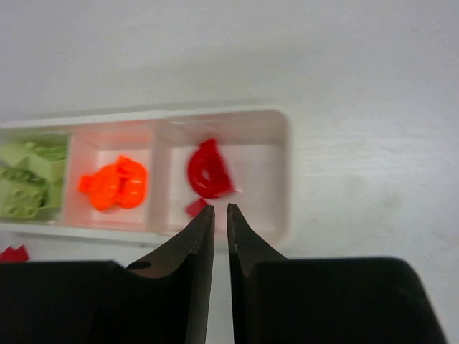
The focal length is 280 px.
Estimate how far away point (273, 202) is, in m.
0.24
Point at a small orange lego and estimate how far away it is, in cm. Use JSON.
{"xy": [118, 184], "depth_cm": 26.0}
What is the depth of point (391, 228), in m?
0.22
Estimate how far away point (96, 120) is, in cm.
23.1
